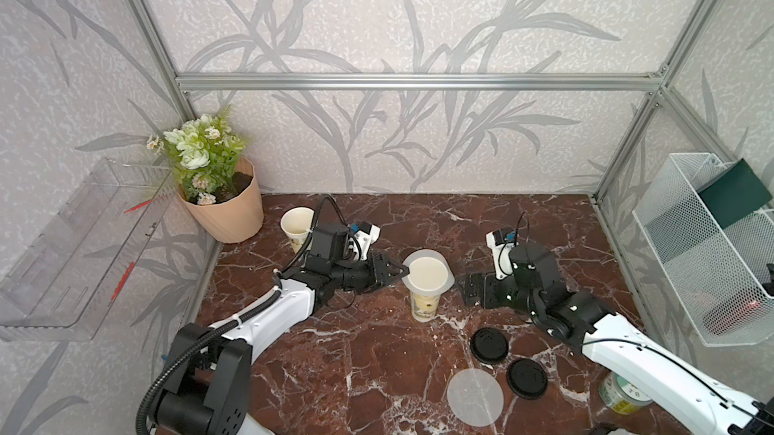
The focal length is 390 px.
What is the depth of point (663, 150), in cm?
99.8
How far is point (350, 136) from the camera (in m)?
1.113
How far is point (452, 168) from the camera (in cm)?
120.9
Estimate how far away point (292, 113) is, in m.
1.050
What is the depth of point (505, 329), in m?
0.949
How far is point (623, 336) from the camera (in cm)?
51.9
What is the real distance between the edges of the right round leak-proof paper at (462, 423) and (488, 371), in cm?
12.3
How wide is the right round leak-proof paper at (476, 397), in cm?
11.8
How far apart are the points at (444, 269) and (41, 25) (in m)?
0.825
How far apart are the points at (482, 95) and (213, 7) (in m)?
0.655
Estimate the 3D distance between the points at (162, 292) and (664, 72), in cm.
132.2
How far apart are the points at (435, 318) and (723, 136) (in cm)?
73.1
